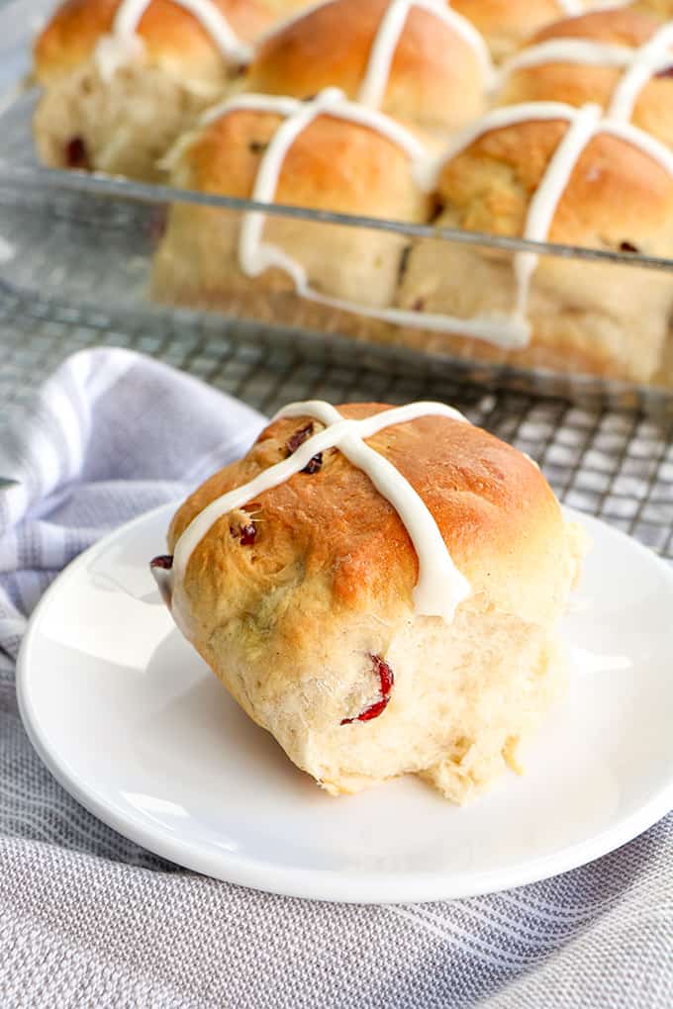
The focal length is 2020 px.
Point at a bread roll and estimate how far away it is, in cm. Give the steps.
Location: (362, 606)
Edge pixels: (177, 512), (562, 683)
Size in pixels = sqrt((562 - 177)^2 + (683 - 512)^2) = 421 px
Actual size: about 8.0 cm
Distance = focal length * actual size / size in pixels = 2020 * 8.0 / 421 = 38.4 cm
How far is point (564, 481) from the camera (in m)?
0.545
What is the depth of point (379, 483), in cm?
38.9
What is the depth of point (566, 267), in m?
0.548
